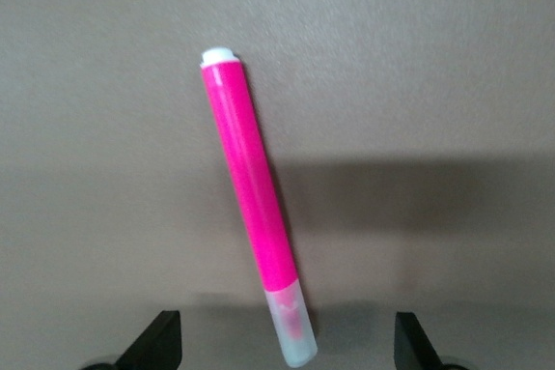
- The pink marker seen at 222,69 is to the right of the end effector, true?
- no
